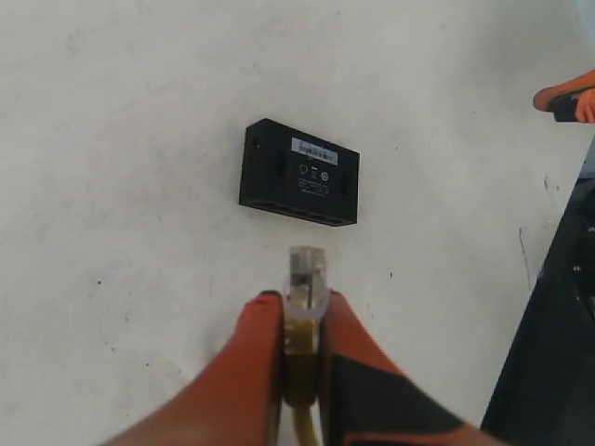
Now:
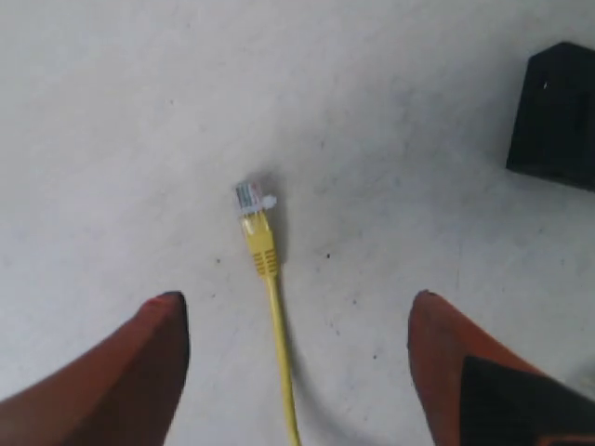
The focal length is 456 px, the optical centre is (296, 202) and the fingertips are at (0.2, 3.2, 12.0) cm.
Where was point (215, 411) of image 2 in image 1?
out of view
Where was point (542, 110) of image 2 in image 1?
[257, 162]
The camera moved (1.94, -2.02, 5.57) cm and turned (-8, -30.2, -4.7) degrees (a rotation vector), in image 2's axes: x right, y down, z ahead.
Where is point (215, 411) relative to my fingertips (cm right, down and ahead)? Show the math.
In image 1: out of view, so can't triangulate
Estimated depth ~ 19.3 cm
Right of the camera = (x - centre x) * depth / focal length = (215 - 296) * 19.3 / 456 = -3.4 cm
Down from the camera = (y - centre y) * depth / focal length = (411 - 202) * 19.3 / 456 = 8.8 cm
Offset = (right, down, depth) - fingertips = (-3.4, 8.8, 19.3) - (0.2, 3.2, 12.0) = (-3.6, 5.6, 7.3) cm
Between the fingers? no
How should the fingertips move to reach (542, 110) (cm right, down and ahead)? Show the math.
In image 1: (257, 162)
Lens distortion: small, but the shift is too small to rely on once the turn is undone
Estimated depth ~ 19.9 cm
Right of the camera = (x - centre x) * depth / focal length = (542 - 296) * 19.9 / 456 = 10.7 cm
Down from the camera = (y - centre y) * depth / focal length = (110 - 202) * 19.9 / 456 = -4.0 cm
Offset = (right, down, depth) - fingertips = (10.7, -4.0, 19.9) - (0.2, 3.2, 12.0) = (10.5, -7.2, 7.9) cm
Between the fingers? no
